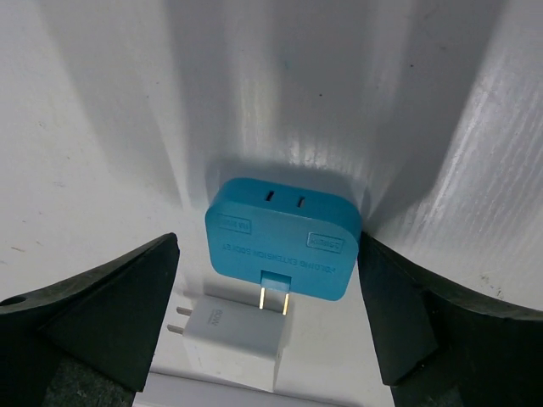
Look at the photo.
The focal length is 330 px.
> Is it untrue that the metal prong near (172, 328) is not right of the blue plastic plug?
No
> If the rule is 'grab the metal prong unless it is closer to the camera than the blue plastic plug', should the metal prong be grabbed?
Yes
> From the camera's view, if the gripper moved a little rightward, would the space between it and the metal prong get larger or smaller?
Larger
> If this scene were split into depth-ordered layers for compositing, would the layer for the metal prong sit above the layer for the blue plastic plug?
No
